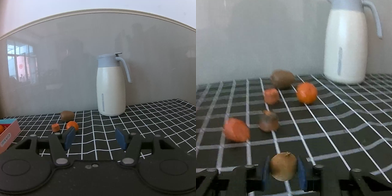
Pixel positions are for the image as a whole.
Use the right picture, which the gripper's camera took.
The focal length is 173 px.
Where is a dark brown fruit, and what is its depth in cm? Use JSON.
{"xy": [269, 121], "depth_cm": 25.7}
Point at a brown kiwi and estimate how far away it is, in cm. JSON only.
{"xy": [283, 165], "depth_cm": 12.1}
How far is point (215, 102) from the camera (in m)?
0.364
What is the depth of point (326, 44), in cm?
44.8
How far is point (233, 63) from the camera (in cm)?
50.2
